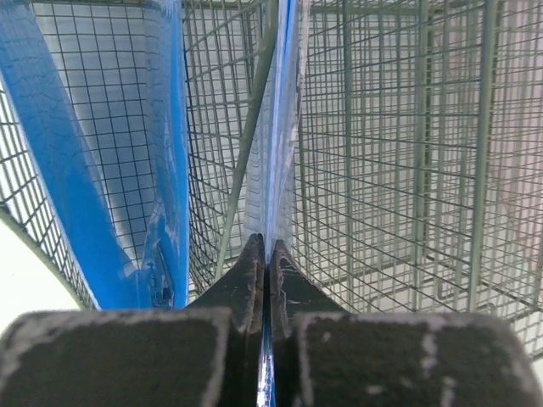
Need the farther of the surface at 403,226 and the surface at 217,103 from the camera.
the surface at 403,226

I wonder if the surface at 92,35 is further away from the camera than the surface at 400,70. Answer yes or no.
no

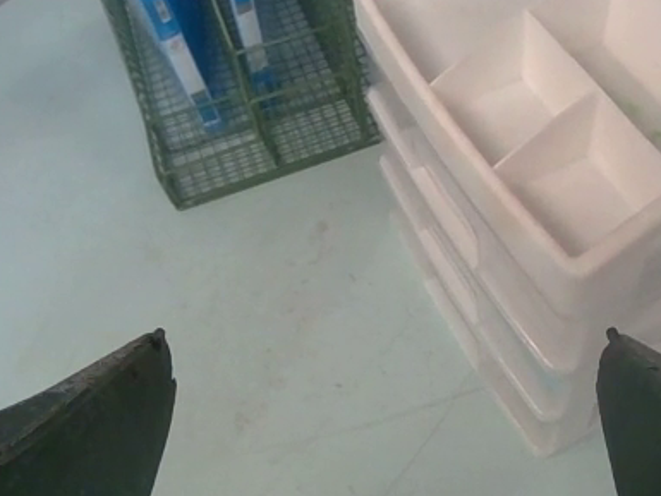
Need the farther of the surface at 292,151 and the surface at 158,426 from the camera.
the surface at 292,151

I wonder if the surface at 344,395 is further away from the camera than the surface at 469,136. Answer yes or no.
yes

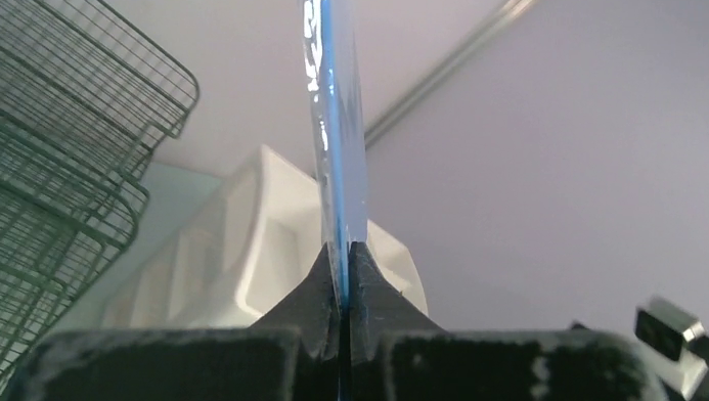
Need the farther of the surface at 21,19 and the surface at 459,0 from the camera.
the surface at 459,0

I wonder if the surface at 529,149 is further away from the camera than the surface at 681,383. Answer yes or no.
yes

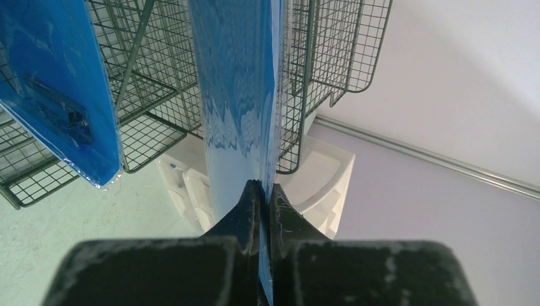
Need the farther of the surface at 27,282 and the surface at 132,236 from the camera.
the surface at 132,236

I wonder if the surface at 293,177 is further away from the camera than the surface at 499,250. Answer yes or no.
no

